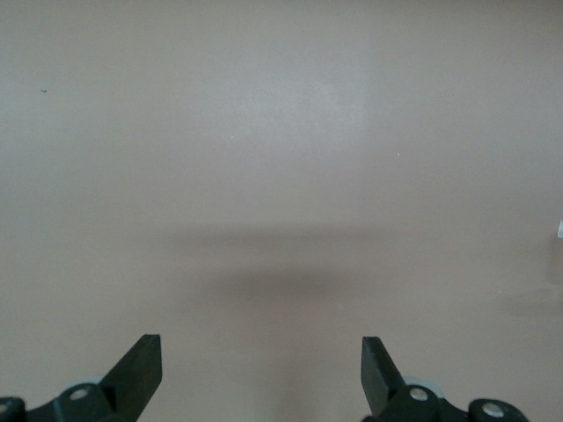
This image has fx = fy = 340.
Is the camera more than 50 in away from the point at (239,207)? Return a boolean.
False
How far back from the lens is the point at (194,311)? Reply in plain English.
24.0 in or so.
please estimate depth for the point at (388,235)
Reply in plain English.
The camera is 23.0 in from the point at (388,235).
Distance of the point at (91,61) from the lens? Reply in plain English.
That's 21.2 in.
What's the depth of the point at (138,219) in this frame? Reply in plain English.
About 22.9 in.
